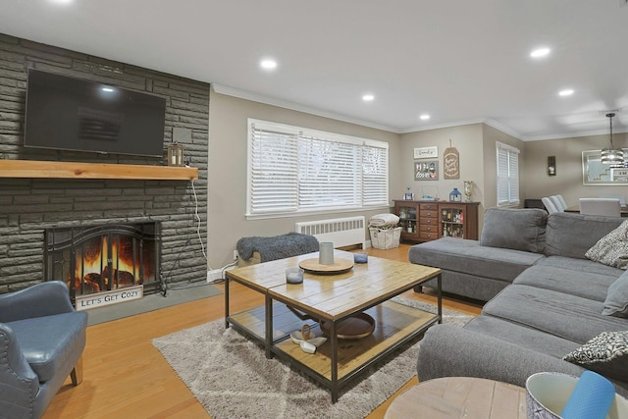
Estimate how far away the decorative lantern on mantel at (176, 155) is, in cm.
349.6
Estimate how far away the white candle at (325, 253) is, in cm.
260.0
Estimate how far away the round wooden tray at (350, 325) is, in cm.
223.6
